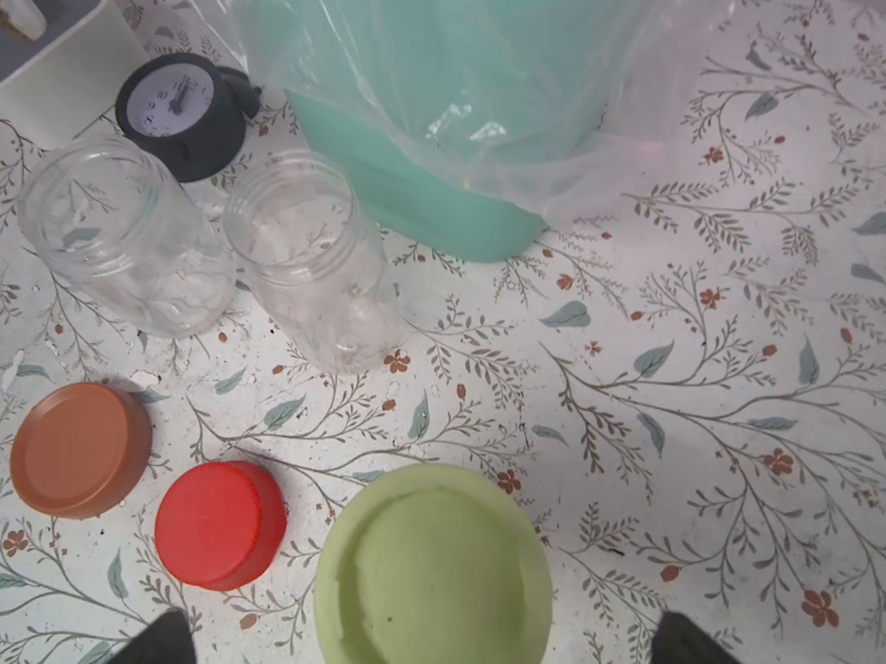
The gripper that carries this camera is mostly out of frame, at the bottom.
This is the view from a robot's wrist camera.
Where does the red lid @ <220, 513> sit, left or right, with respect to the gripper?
left
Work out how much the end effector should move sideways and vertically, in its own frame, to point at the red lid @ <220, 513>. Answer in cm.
left: 12.1 / down: 10.3
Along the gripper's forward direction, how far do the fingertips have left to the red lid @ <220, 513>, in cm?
14.9
